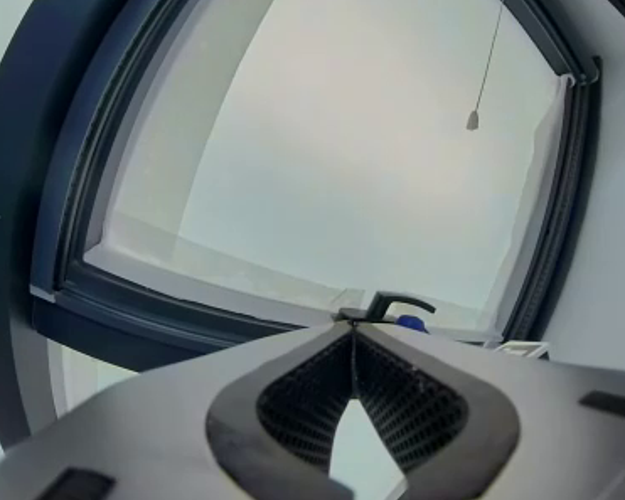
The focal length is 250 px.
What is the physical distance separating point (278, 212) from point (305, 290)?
0.119 metres

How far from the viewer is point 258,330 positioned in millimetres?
303

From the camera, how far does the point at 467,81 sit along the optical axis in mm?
336

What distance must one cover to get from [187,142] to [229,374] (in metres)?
0.282

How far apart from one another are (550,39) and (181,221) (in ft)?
2.658

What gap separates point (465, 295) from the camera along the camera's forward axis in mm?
480

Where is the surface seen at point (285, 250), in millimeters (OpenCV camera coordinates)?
(-36, 0, 347)

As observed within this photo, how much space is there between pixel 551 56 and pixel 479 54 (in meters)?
0.290

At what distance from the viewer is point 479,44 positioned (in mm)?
318

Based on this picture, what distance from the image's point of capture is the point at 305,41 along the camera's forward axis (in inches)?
10.36

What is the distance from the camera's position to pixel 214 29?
0.233m

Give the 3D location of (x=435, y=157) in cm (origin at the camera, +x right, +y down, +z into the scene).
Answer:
(20.0, -14.8, 36.4)

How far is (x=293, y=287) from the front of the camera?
36.6 centimetres

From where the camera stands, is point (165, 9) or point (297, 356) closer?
point (297, 356)

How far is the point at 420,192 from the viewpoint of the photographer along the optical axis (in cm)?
37.6

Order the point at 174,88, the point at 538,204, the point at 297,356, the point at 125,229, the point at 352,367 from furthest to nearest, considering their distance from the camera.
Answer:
the point at 538,204, the point at 125,229, the point at 174,88, the point at 352,367, the point at 297,356

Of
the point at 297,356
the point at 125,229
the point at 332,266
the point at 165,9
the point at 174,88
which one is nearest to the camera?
the point at 297,356

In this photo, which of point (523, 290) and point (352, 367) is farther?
point (523, 290)

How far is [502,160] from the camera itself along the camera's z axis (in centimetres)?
41.1

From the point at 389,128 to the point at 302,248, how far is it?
0.215m

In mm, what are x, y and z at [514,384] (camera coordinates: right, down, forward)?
(54, 41, 57)

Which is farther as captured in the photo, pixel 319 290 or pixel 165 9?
pixel 319 290

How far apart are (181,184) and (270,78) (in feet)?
0.558
